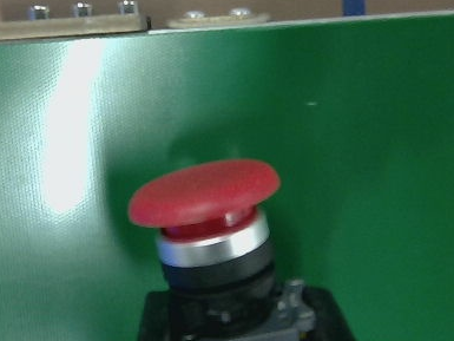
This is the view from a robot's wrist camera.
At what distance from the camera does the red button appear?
14.3 cm.
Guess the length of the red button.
4.3 cm.
